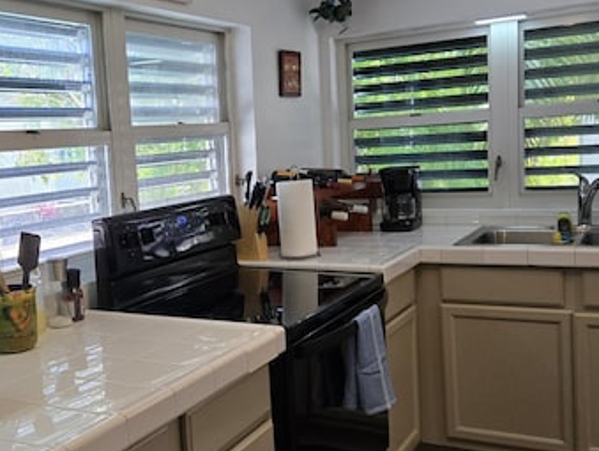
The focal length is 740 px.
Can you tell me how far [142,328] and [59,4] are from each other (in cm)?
110

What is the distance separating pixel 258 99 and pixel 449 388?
139cm

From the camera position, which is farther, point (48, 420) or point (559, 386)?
point (559, 386)

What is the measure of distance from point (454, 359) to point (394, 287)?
441 mm

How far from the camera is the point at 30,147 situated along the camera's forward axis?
2115mm

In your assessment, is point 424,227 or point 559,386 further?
point 424,227

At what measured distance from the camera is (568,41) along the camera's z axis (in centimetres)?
333

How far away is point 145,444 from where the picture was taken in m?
1.32

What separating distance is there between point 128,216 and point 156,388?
0.84 meters

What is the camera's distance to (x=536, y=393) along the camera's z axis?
9.01 ft

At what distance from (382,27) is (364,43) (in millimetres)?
167

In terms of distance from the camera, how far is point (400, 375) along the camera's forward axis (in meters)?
2.66

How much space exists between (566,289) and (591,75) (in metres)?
1.11

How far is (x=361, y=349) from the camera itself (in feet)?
6.99

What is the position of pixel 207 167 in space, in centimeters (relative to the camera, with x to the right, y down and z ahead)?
(-38, -24, 301)

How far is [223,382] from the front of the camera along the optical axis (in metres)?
1.49

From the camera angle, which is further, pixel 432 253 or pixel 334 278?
pixel 432 253

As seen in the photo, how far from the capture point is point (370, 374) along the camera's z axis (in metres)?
2.15

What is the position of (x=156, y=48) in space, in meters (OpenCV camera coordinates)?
(-0.53, -0.66, 2.71)

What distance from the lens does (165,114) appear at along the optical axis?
8.98 feet

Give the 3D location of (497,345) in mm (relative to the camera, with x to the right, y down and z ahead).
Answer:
(704, 433, 2771)

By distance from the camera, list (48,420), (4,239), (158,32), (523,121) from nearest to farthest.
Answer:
(48,420)
(4,239)
(158,32)
(523,121)

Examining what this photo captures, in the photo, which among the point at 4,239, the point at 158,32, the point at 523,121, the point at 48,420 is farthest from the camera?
the point at 523,121
